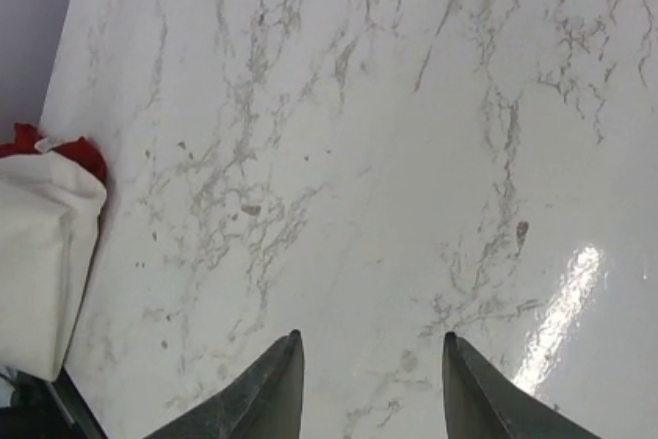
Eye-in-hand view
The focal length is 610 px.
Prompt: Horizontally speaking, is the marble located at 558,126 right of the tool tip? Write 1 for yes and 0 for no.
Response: 1

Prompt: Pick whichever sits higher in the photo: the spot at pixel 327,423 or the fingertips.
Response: the fingertips

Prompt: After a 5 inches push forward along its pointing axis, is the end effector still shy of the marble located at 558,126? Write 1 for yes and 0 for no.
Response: 1

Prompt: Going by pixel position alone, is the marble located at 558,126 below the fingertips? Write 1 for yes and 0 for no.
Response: 0

